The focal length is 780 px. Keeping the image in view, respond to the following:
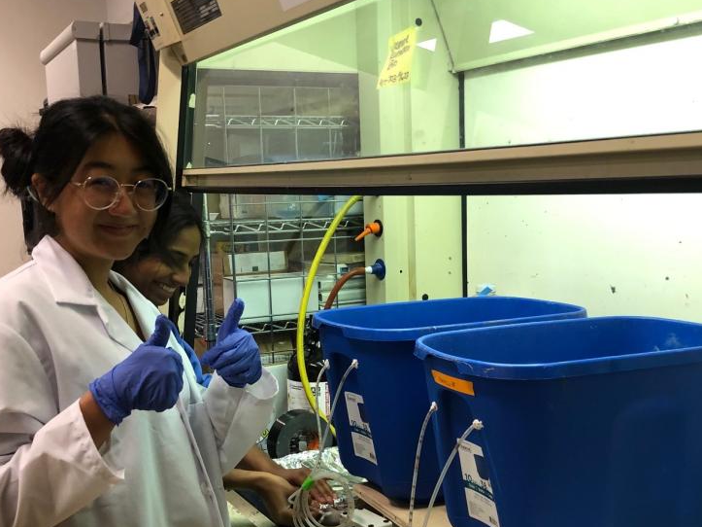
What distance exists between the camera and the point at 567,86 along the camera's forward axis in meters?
1.65

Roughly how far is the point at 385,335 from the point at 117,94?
1714mm

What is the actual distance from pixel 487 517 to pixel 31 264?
0.78 meters

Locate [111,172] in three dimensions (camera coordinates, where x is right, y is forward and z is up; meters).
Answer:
(-0.35, 1.15, 0.13)

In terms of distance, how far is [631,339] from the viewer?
144 cm

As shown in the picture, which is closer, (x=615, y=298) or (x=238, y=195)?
(x=615, y=298)

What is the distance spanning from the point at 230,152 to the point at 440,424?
1.02m

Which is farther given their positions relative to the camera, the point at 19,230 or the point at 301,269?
the point at 19,230

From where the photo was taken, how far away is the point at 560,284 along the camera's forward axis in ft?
6.02

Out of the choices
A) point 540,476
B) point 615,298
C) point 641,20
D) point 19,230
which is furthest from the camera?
point 19,230

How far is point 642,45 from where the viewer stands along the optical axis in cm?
149

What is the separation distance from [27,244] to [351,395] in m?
0.85

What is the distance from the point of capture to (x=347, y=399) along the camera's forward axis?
151 cm

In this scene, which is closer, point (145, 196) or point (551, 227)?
point (145, 196)

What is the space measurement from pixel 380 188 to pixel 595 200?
687mm

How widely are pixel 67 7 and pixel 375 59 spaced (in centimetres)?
324

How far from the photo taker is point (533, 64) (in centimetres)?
169

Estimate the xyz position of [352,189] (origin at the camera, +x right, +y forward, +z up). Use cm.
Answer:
(0, 127, 12)

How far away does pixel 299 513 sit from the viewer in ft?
4.75

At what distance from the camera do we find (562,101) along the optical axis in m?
1.66

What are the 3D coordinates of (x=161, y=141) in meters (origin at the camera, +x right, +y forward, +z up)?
(-0.31, 1.29, 0.20)

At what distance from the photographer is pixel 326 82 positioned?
1.82 m

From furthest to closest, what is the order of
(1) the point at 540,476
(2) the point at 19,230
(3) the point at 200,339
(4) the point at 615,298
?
(2) the point at 19,230 → (3) the point at 200,339 → (4) the point at 615,298 → (1) the point at 540,476
